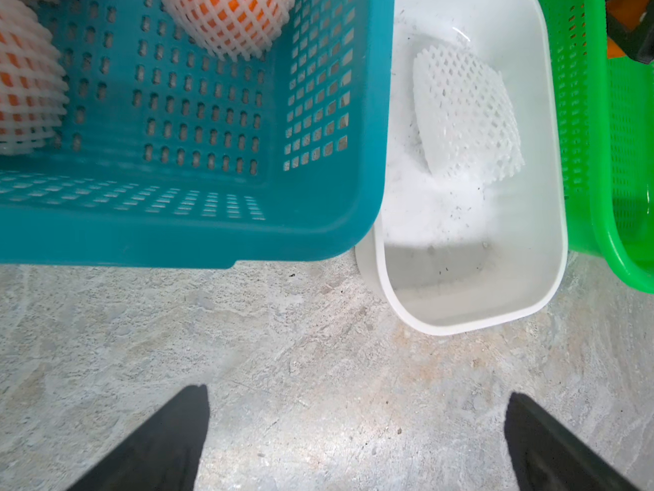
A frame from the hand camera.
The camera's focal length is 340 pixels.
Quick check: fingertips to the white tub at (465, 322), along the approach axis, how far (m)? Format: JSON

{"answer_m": 0.096}

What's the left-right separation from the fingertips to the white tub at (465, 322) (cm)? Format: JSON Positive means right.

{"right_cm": 6.7}

